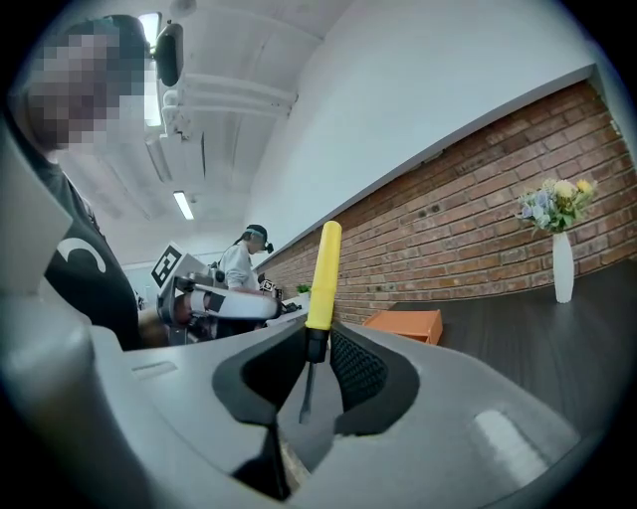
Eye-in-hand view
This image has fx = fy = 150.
Which is closer to the camera if you compare the spot at column 402, row 210 and the spot at column 322, row 274?
The spot at column 322, row 274.
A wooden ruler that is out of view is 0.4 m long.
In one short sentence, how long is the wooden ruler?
The wooden ruler is 0.4 m long.
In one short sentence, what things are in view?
There is a yellow-handled screwdriver, a gripper, an orange box-like object, a white vase of flowers, a brick wall, a dark tabletop and people.
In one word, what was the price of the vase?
Unknown
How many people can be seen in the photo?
Two people
